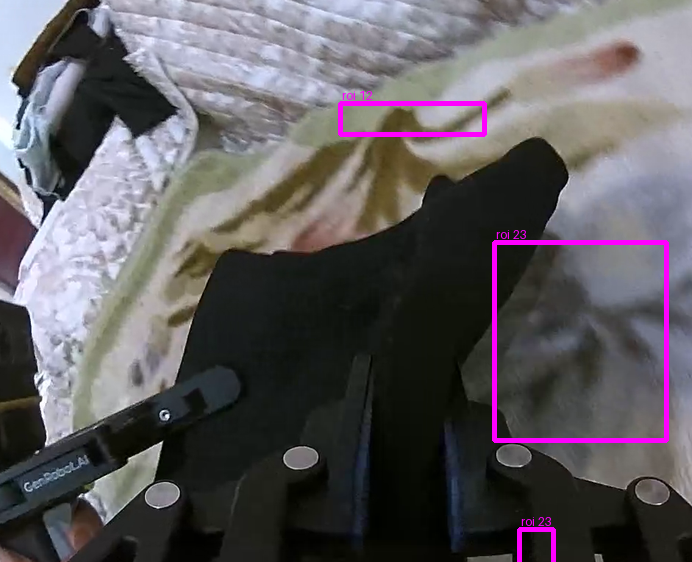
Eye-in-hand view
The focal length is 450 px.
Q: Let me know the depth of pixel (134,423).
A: approx. 6.6 inches
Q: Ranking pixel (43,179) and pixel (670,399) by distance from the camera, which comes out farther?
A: pixel (43,179)
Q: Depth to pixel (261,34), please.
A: approx. 19.7 inches
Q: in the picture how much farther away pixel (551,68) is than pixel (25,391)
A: approx. 2.8 inches
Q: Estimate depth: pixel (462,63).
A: approx. 14.3 inches
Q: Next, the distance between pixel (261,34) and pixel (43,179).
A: approx. 20.1 inches
